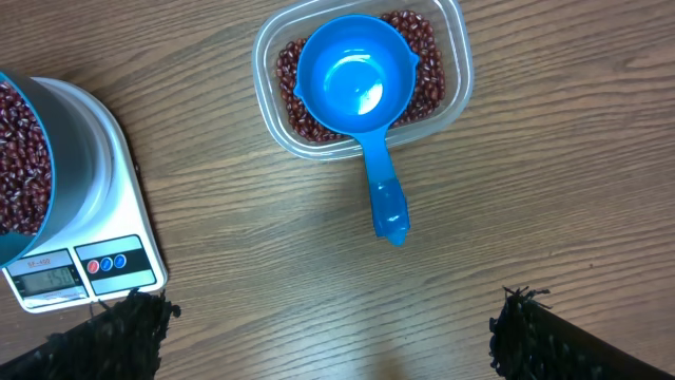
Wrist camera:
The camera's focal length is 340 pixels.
gripper tip distance to the scale at <99, 260> - 335 mm
EE-frame vertical error the small blue scoop at <357, 64> - Up by 46 mm
the small blue scoop at <357, 64> left/right of gripper - Right
range to the small blue scoop at <357, 64> - 293 mm
